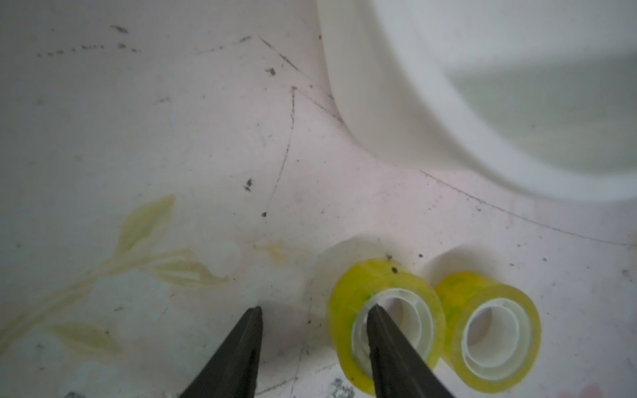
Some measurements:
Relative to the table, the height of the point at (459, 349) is 1.6 cm.
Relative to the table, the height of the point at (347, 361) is 1.6 cm.
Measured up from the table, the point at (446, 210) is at 0.0 cm.
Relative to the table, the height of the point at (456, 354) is 1.6 cm.
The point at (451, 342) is 1.5 cm above the table.
